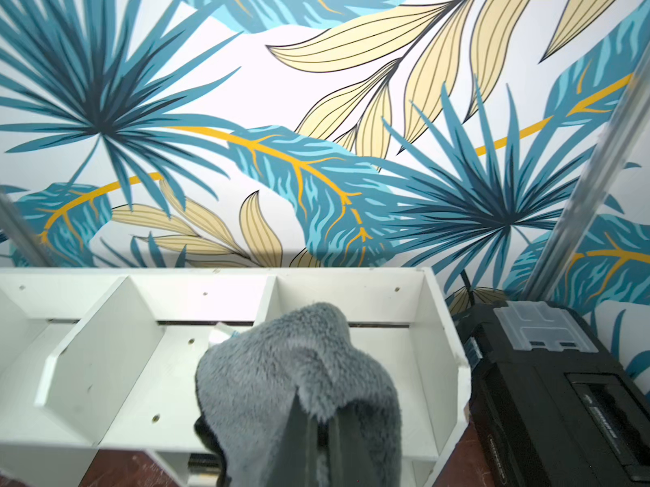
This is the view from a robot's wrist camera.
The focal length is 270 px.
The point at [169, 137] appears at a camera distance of 0.517 m.
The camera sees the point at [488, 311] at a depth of 0.513 m.
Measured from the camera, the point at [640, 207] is 0.430 m away.
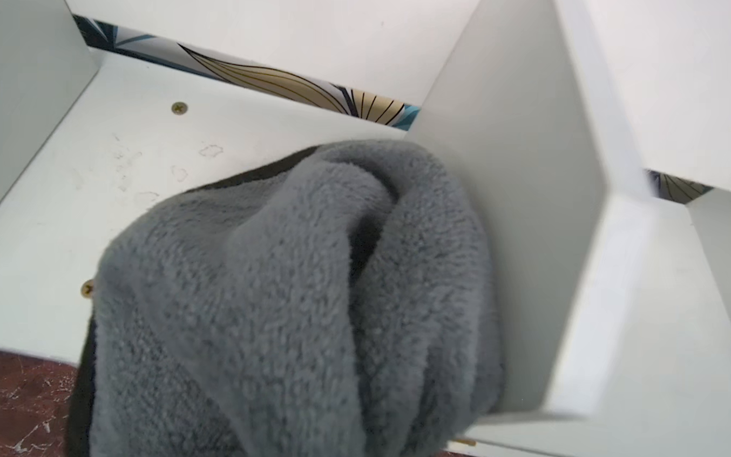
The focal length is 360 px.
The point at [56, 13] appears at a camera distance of 0.152 m.
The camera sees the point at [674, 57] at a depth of 0.155 m.
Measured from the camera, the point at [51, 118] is 0.159 m away.
